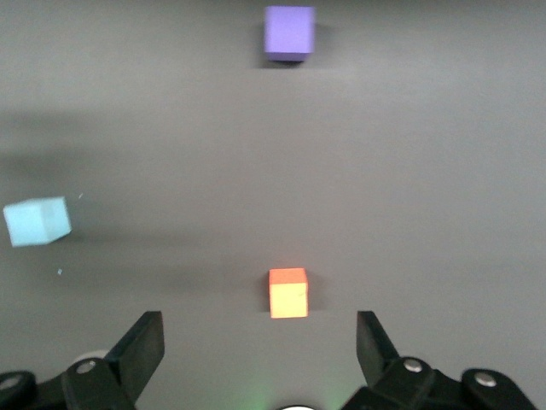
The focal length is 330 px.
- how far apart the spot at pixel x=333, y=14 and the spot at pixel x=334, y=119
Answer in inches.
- Estimated: 6.3 inches.
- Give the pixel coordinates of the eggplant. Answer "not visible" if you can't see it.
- not visible
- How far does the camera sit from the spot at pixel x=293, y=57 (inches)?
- Close to 19.6 inches.
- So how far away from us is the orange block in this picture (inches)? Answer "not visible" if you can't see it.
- About 21.6 inches.
